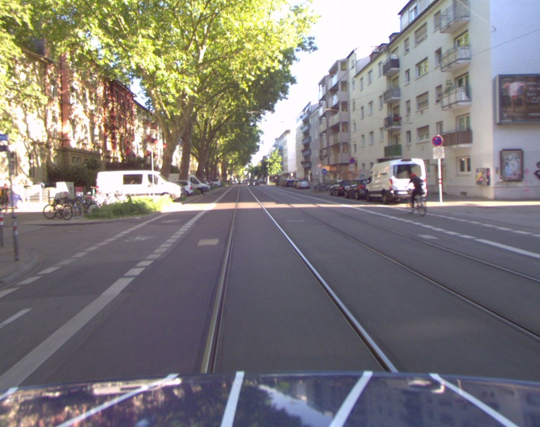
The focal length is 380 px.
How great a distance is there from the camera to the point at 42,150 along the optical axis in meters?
30.9

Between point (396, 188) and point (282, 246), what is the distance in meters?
14.0

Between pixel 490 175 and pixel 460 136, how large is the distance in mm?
3195

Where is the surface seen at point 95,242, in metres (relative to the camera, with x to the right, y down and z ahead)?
(-5.23, 0.84, 10.97)

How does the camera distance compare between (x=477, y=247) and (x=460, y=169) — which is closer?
(x=477, y=247)

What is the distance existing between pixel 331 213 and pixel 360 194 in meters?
11.1

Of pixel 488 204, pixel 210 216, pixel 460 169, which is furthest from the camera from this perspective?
pixel 460 169

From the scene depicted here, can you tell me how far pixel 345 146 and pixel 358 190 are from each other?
27.9 meters

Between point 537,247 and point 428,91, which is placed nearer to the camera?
point 537,247

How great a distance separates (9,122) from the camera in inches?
836

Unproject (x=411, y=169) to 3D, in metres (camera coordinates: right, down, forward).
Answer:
(8.26, -2.69, 22.88)

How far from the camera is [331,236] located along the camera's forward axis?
10.7 meters

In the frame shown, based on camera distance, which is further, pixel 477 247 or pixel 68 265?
pixel 477 247

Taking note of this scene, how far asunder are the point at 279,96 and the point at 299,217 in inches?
636

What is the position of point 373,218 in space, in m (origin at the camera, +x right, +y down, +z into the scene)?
(4.05, 0.13, 15.51)

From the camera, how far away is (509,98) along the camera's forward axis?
2238cm

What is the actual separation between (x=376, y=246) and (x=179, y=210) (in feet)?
46.4

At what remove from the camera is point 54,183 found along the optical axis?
3105 cm

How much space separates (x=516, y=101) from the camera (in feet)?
73.6

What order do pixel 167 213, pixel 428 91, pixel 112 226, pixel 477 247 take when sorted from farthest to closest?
pixel 428 91
pixel 167 213
pixel 112 226
pixel 477 247

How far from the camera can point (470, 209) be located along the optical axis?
18.6 meters

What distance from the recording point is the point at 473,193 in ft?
83.1

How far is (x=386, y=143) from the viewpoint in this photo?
38.8 m
